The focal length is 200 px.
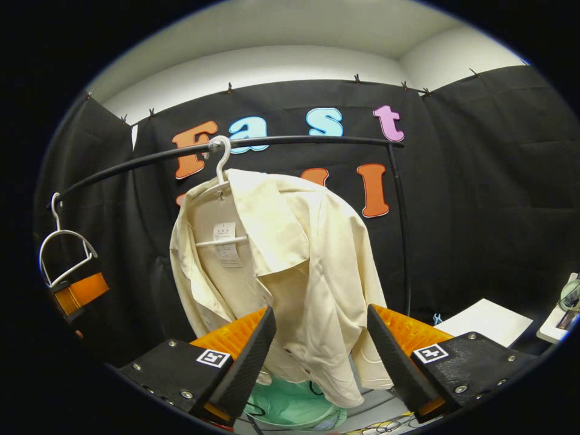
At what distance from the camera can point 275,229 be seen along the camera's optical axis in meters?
0.253

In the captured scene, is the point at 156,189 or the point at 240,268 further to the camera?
the point at 156,189

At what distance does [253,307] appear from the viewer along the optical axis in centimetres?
36.1

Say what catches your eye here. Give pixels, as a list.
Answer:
- thin white plastic hanger (220, 176)

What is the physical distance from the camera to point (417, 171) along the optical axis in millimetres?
922

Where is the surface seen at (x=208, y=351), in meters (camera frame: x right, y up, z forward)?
(-0.046, -0.075, 0.068)

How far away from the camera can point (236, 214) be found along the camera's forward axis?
33.6 cm

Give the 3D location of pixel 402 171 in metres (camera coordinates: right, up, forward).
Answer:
(0.624, 0.300, 0.926)

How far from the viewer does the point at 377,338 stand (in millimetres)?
96

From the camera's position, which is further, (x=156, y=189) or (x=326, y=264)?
(x=156, y=189)

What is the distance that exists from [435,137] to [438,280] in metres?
1.109

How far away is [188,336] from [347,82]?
2177mm

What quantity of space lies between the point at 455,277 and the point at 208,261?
1.493 meters

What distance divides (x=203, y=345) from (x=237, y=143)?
1.133 ft

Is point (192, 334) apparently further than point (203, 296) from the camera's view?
Yes

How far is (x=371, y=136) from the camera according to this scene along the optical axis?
92.2 cm

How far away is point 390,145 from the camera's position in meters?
0.436

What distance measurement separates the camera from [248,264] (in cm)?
34.7
